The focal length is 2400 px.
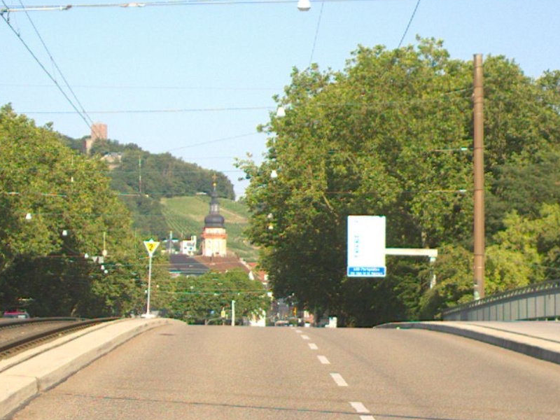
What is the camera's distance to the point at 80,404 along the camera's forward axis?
22.5 m

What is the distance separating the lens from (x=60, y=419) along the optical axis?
67.7 feet

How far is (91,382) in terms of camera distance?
1041 inches

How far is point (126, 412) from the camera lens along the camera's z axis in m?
21.6

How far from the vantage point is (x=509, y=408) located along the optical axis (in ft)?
74.0

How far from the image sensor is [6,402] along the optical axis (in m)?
20.2

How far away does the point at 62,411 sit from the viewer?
70.9ft
